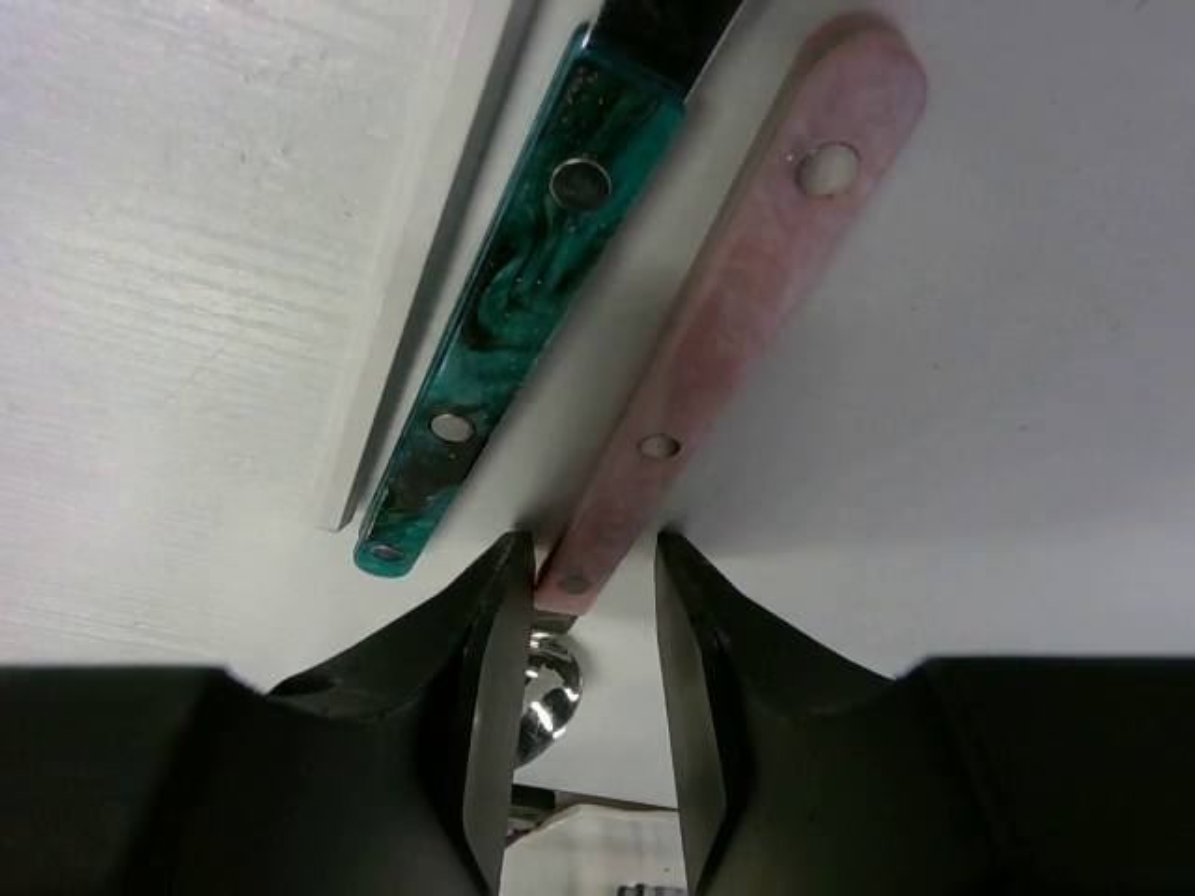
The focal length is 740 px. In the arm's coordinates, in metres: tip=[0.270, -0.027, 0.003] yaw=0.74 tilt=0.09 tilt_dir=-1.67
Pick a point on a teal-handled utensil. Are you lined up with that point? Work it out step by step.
Teal-handled utensil: at (506, 318)
Where the gripper would land: (591, 547)
Gap right in the image ≈ -0.008 m
Gap up in the image ≈ 0.067 m
Image right, in the arm's axes = (cos(yaw), sin(yaw)) = (cos(0.74), sin(0.74)) = (0.738, 0.674)
Image up, in the arm's axes = (-sin(yaw), cos(yaw)) = (-0.674, 0.738)
Move = gap right × image right + gap up × image up = -0.008 × (0.738, 0.674) + 0.067 × (-0.674, 0.738) = (-0.051, 0.044) m
Goal = tip + move = (0.270, -0.027) + (-0.051, 0.044) = (0.219, 0.017) m
Length of the move = √((-0.051)² + 0.044²) = 0.067 m
Lined up (within 0.02 m)? 0.067 ≥ 0.02, so no
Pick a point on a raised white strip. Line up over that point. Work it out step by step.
Raised white strip: at (402, 280)
Where the gripper would land: (591, 547)
Gap right in the image ≈ -0.023 m
Gap up in the image ≈ 0.068 m
Image right, in the arm's axes = (cos(yaw), sin(yaw)) = (cos(0.74), sin(0.74)) = (0.738, 0.674)
Image up, in the arm's axes = (-sin(yaw), cos(yaw)) = (-0.674, 0.738)
Move = gap right × image right + gap up × image up = -0.023 × (0.738, 0.674) + 0.068 × (-0.674, 0.738) = (-0.063, 0.035) m
Goal = tip + move = (0.270, -0.027) + (-0.063, 0.035) = (0.207, 0.008) m
Length of the move = √((-0.063)² + 0.035²) = 0.072 m
Already lined up (within 0.02 m)? 0.072 ≥ 0.02, so no
